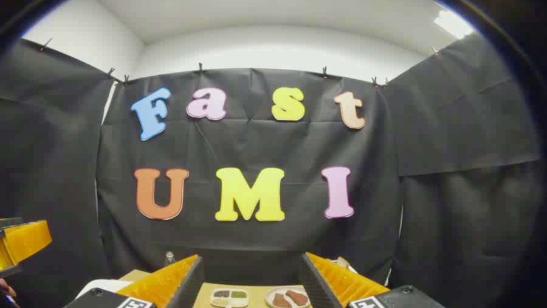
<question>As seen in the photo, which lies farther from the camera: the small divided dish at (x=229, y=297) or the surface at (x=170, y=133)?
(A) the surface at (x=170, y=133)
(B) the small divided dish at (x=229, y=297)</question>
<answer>A</answer>
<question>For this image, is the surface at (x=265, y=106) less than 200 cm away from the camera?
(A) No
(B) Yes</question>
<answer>B</answer>
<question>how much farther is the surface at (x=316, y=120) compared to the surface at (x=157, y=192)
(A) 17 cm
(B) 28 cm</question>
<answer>B</answer>
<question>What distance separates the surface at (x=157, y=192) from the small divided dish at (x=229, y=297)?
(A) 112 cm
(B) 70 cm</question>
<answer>B</answer>
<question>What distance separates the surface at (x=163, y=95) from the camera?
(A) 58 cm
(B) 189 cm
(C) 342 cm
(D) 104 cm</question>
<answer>D</answer>
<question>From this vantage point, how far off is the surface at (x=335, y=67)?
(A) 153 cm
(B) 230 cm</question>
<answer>A</answer>
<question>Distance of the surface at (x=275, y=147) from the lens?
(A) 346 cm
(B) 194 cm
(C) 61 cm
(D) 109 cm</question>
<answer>D</answer>
